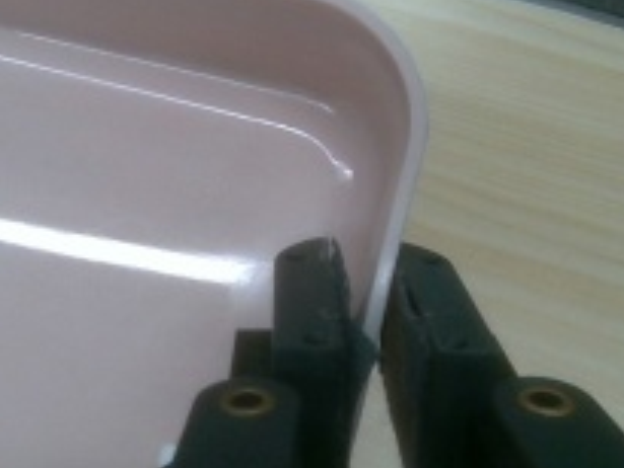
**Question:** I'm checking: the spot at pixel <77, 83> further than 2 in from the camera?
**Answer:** Yes.

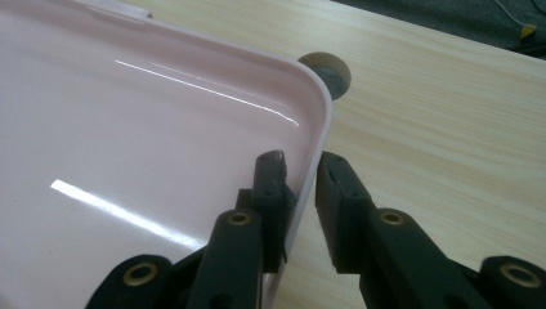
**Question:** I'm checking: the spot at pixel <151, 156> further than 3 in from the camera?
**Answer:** Yes.

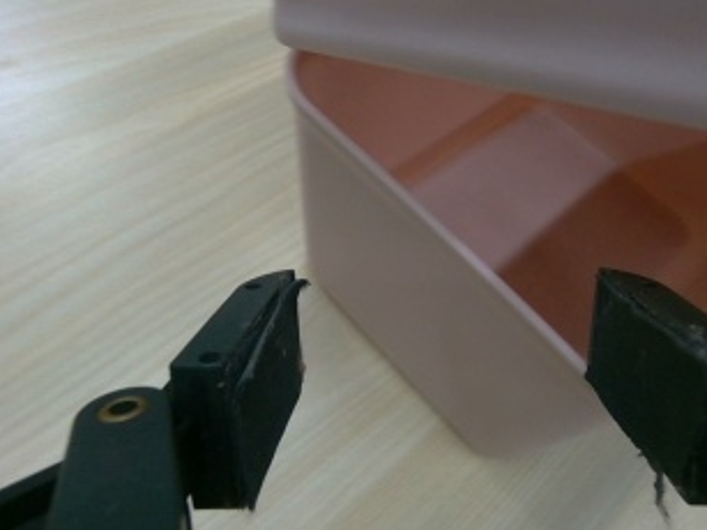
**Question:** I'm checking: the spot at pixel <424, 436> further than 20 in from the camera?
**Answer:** No.

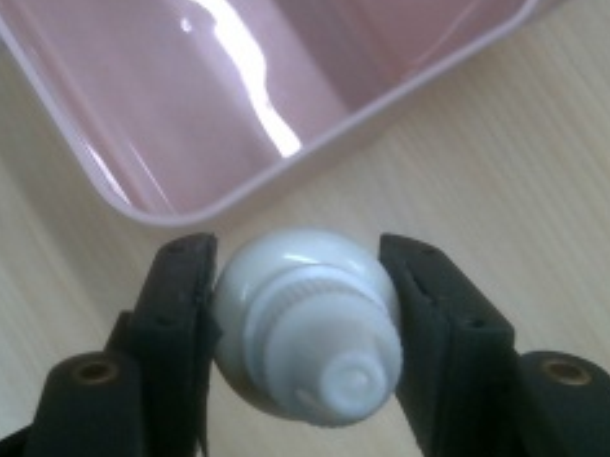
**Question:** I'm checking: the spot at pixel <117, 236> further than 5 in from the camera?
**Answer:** Yes.

